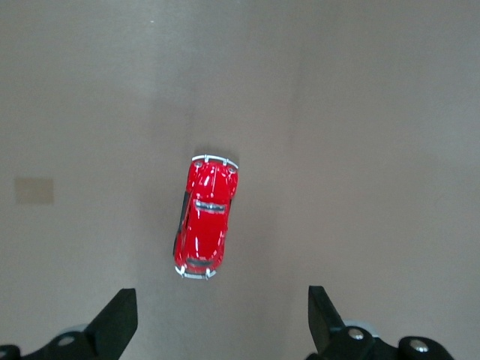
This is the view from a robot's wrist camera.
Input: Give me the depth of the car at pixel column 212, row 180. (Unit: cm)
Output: 25.2 cm
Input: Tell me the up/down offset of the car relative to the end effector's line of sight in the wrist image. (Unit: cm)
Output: 5.7 cm up
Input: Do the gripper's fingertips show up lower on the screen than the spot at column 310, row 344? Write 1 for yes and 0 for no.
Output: 0
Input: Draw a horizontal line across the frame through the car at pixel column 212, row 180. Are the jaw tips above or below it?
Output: below
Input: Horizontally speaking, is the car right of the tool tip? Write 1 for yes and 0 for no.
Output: 0
